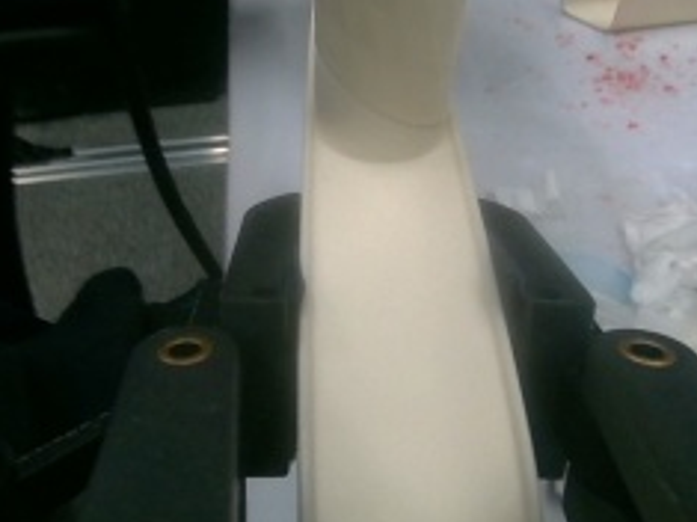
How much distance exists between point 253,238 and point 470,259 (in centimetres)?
3.1

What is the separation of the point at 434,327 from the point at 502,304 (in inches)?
0.41

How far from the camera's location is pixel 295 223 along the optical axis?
9.8 cm

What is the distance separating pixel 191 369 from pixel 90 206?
1.248 meters

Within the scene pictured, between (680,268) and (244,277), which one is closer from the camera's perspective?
(244,277)

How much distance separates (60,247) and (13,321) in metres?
0.931

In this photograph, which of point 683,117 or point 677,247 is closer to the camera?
point 677,247

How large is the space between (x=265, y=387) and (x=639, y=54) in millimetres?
270

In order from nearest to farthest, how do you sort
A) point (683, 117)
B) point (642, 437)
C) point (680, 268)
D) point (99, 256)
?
1. point (642, 437)
2. point (680, 268)
3. point (683, 117)
4. point (99, 256)

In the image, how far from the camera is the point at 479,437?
73mm

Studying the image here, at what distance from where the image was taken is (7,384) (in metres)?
0.245

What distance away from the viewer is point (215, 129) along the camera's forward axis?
4.207ft

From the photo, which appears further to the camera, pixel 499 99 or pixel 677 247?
pixel 499 99

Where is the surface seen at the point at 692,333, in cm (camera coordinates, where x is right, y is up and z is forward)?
(9.6, -2.0, 18.4)

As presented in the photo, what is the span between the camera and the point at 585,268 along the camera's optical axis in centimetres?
20.5

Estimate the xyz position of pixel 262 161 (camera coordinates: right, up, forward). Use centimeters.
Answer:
(-3.4, 3.9, 24.9)

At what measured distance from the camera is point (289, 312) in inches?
3.10

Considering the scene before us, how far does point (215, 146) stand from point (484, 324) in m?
1.217

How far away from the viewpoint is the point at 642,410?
2.50 inches

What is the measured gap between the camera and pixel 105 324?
0.263 m

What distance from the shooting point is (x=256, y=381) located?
0.257ft

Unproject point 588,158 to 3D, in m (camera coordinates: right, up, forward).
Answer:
(0.089, 0.038, 0.240)

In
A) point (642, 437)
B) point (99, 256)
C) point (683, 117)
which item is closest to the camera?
point (642, 437)
